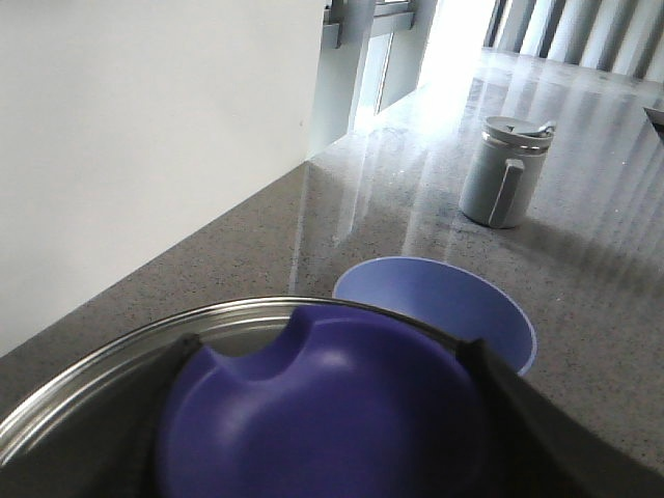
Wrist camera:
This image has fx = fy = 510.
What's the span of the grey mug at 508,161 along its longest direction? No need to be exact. About 14 cm, I think.
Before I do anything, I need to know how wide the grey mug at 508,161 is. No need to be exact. Just about 8 cm.
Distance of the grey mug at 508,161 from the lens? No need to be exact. The camera is 60 cm from the grey mug at 508,161.
